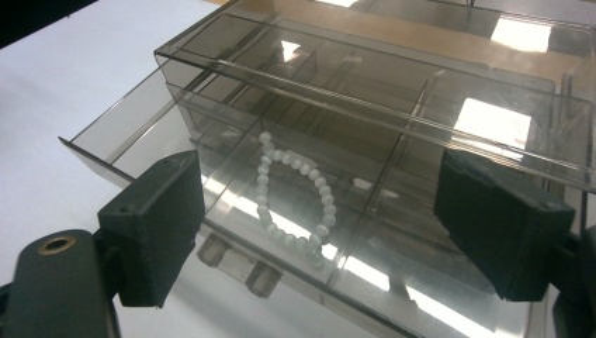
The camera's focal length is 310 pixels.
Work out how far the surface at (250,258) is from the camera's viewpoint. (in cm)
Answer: 12.0cm
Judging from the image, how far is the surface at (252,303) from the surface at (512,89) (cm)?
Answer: 18.8cm
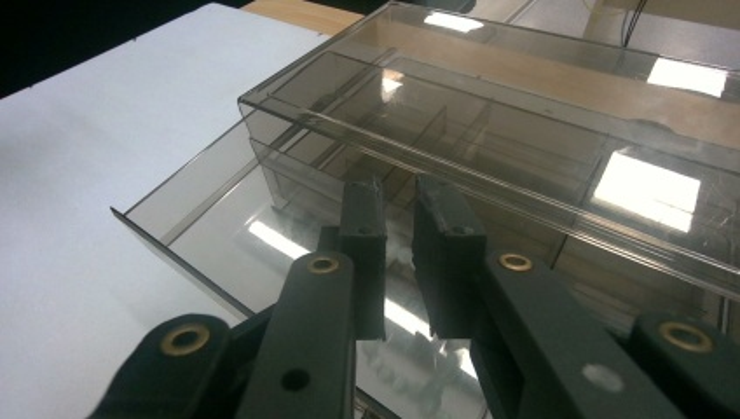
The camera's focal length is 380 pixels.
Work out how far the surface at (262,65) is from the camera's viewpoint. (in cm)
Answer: 41.3cm
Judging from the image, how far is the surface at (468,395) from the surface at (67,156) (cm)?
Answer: 37.1cm
